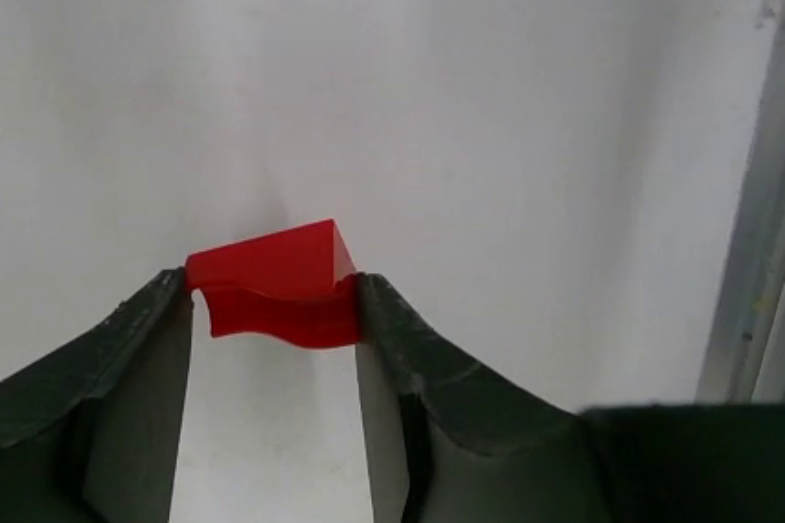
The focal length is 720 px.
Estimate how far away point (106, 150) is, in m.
0.170
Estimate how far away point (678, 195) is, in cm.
17.4
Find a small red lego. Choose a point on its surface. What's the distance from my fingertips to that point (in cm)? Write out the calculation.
Where the fingertips would meet: at (270, 289), depth ≈ 14.9 cm
Small red lego: at (279, 283), depth ≈ 14.0 cm
Ahead = object depth - fingertip depth = 14.0 - 14.9 = -0.9 cm
Right of the fingertips ≈ 0.2 cm
Down from the fingertips ≈ -0.2 cm
Distance = sqrt(ahead^2 + right^2 + down^2) = sqrt((-0.9)^2 + 0.2^2 + (-0.2)^2) = 0.9 cm
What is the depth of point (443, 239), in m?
0.182
